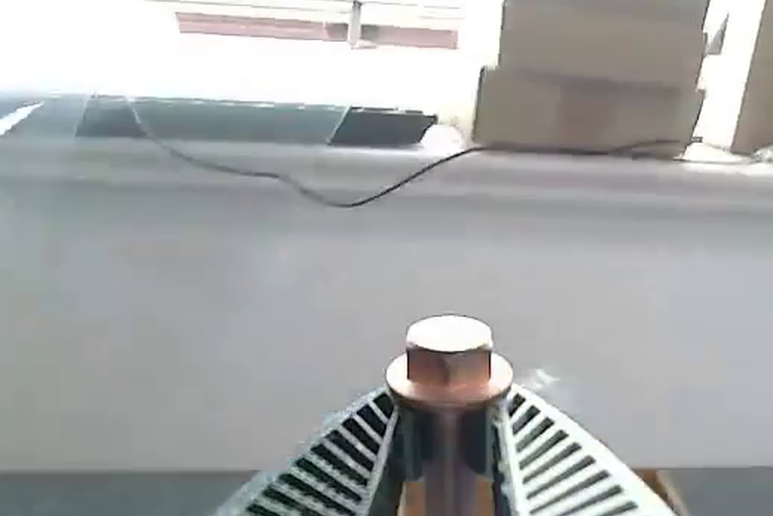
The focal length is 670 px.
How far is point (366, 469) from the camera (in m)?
0.105
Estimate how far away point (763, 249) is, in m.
0.521
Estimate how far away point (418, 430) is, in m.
0.115
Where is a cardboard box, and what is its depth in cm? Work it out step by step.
Pixel: (522, 109)
Endpoints: (476, 104), (694, 122)
Apparent span = sqrt((694 - 476)^2 + (122 - 104)^2) = 219 px
Real span ≈ 14.4 cm
Distance from the camera = focal length * real span / apparent span = 670 * 14.4 / 219 = 44.1 cm
